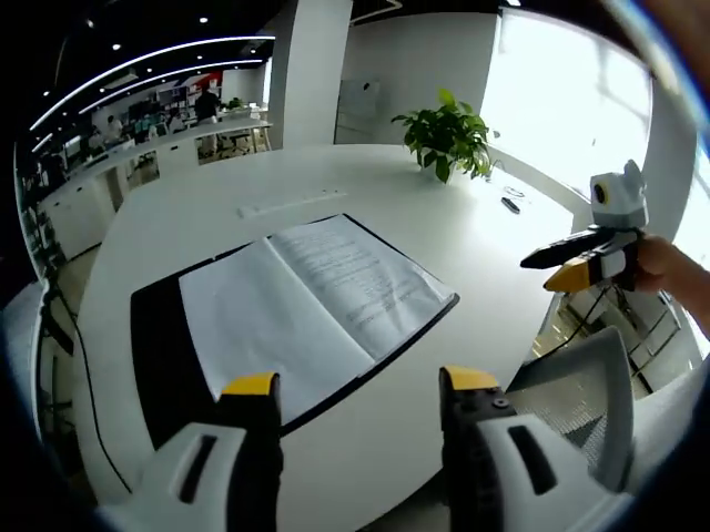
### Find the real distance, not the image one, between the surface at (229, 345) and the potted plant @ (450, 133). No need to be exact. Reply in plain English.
Best guess: 873 millimetres.

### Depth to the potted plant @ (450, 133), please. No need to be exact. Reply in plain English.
Its depth is about 688 millimetres.

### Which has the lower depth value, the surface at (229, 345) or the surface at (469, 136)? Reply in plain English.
The surface at (229, 345) is in front.

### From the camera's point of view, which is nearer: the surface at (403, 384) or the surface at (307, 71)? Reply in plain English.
The surface at (403, 384) is closer.

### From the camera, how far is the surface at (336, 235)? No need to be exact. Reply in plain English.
Somewhere near 451 millimetres.

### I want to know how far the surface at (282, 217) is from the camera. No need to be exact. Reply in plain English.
The camera is 497 millimetres from the surface at (282, 217).

